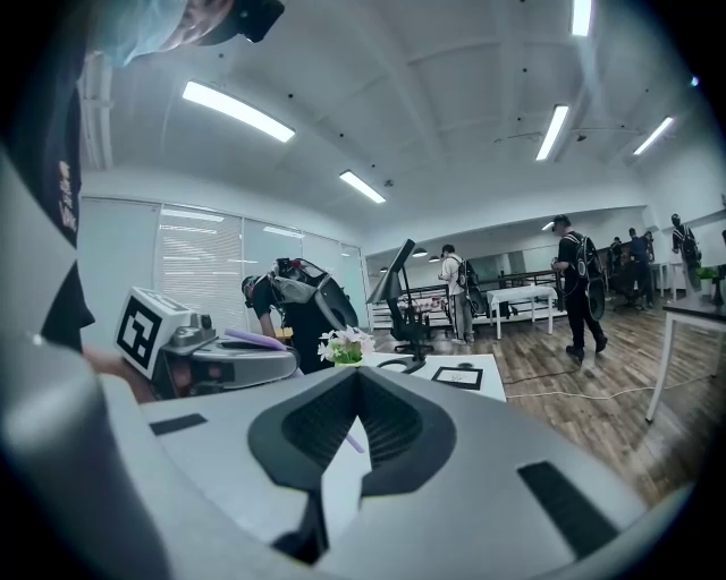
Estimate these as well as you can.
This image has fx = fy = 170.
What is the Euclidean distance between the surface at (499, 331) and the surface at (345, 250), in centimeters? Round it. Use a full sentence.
distance from the surface at (499, 331) to the surface at (345, 250) is roughly 357 cm
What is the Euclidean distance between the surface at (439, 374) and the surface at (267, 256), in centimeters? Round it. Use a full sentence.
distance from the surface at (439, 374) to the surface at (267, 256) is roughly 272 cm
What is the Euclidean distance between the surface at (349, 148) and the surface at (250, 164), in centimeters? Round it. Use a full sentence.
distance from the surface at (349, 148) to the surface at (250, 164) is roughly 180 cm
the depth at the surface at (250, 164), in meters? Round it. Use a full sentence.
The camera is separated from the surface at (250, 164) by 2.27 m.
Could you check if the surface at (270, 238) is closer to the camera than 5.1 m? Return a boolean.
True
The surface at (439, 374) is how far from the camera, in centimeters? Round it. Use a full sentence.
Seen from the camera, the surface at (439, 374) lies at a depth of 51 cm.
